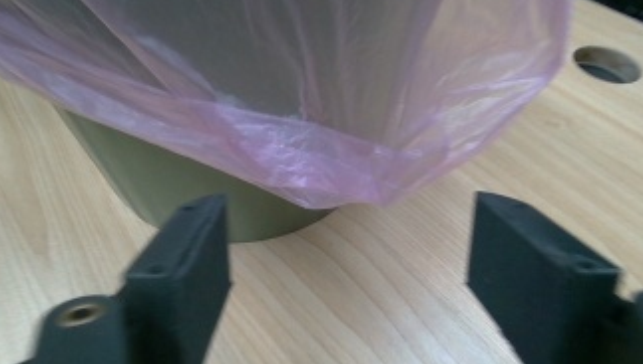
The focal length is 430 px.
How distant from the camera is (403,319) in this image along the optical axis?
0.652ft

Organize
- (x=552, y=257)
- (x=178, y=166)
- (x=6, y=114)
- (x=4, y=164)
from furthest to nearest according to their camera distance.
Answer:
(x=6, y=114), (x=4, y=164), (x=178, y=166), (x=552, y=257)

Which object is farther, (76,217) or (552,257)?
(76,217)

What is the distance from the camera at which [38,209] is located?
23.1 centimetres

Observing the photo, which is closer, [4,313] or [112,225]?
[4,313]

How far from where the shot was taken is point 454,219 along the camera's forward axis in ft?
0.775

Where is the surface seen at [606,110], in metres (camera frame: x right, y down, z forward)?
(0.197, -0.049, 0.301)

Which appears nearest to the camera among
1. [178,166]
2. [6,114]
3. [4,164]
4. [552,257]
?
[552,257]

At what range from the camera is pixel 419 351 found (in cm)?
19.0

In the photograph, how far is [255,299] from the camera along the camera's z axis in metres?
0.202

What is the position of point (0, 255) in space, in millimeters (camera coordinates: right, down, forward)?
(-161, 37, 212)

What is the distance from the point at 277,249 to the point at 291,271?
14 mm

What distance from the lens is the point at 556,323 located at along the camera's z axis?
2.85 inches

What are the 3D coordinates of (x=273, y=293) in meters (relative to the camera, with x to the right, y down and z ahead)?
(-0.023, 0.053, 0.204)

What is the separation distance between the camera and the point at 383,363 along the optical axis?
186 mm

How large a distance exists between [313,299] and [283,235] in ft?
0.127

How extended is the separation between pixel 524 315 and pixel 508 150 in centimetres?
21.1

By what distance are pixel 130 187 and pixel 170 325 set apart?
15.6 cm

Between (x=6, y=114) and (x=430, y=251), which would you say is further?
(x=6, y=114)

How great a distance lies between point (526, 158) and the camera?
0.879ft

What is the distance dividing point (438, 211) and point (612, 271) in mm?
174

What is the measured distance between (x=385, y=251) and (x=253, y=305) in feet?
0.233

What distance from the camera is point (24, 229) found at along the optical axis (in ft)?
0.729
